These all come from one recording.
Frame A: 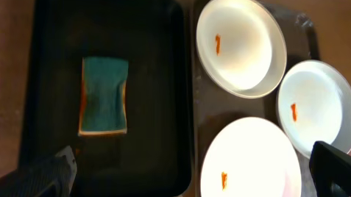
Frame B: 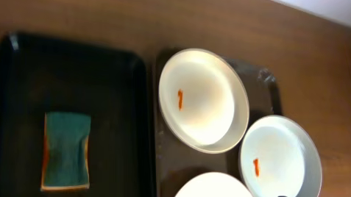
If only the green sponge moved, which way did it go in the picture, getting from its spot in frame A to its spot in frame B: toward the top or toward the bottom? toward the bottom
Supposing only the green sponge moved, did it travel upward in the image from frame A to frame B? no
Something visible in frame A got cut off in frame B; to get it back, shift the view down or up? down
